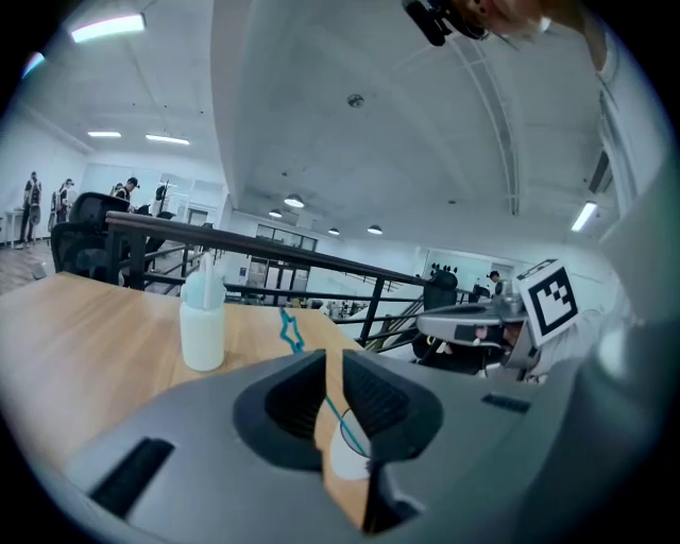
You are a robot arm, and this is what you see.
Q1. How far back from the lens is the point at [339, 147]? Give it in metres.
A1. 3.035m, roughly.

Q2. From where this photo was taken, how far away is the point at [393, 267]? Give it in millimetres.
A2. 5927mm.

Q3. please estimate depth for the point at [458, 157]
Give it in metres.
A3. Approximately 2.379m.

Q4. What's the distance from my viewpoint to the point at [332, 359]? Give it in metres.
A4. That's 0.394m.

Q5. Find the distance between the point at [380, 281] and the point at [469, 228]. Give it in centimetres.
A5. approx 493.7cm

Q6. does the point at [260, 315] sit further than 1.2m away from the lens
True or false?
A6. false

